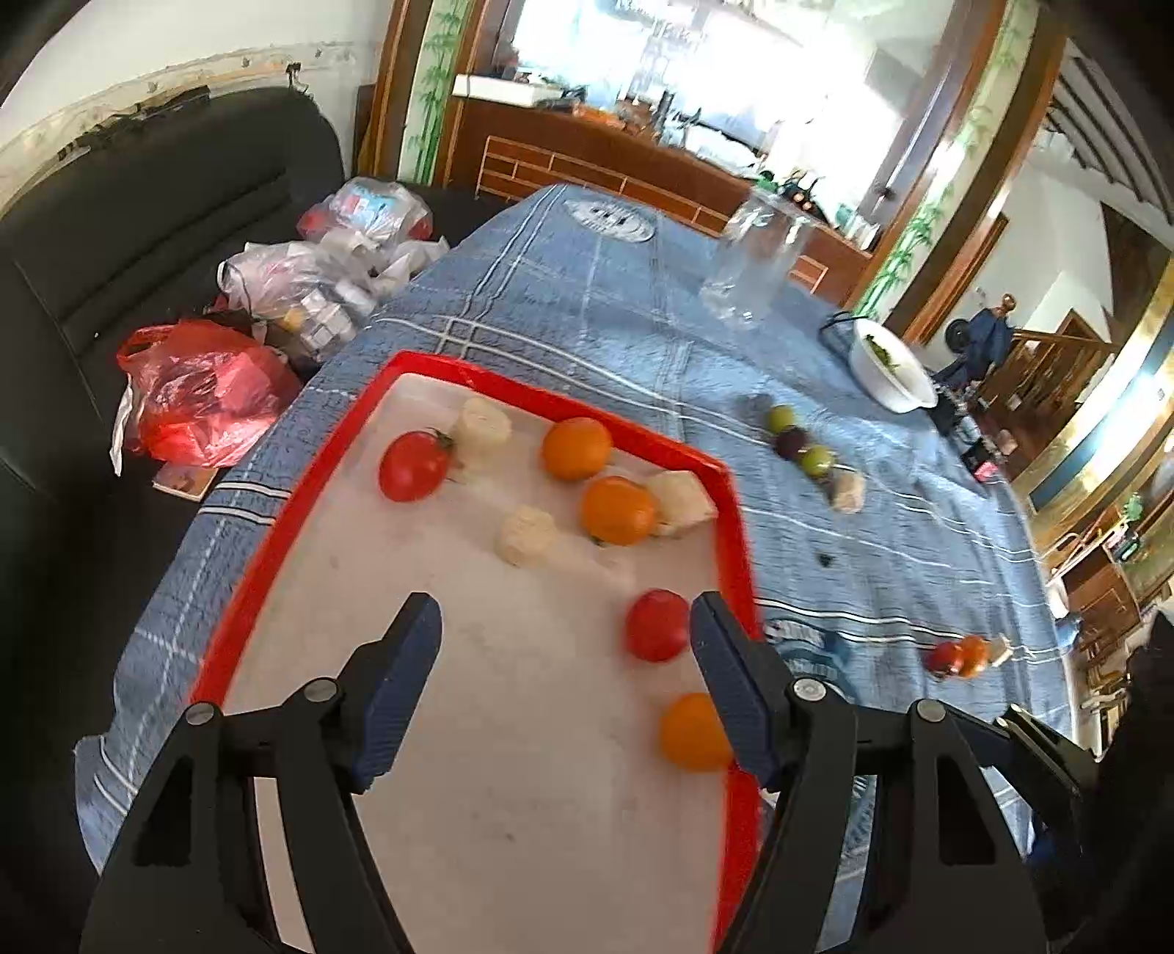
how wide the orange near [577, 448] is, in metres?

Close to 0.035 m.

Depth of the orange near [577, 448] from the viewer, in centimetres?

It's 22.4 cm away.

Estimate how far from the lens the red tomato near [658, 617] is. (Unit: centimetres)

It's 17.9 cm away.

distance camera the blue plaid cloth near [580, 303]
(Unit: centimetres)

Close to 37.1 cm.

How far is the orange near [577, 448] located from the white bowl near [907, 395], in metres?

Just about 0.455 m.

